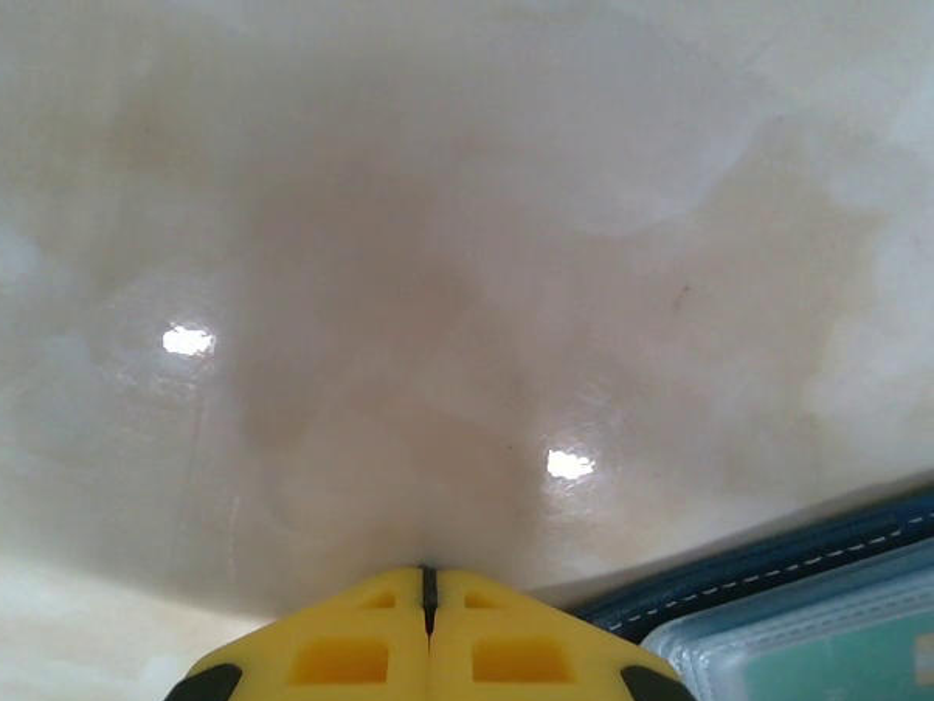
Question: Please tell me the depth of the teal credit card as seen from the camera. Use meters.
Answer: 0.089

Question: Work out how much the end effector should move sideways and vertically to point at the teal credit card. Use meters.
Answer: 0.062 to the right / 0.008 down

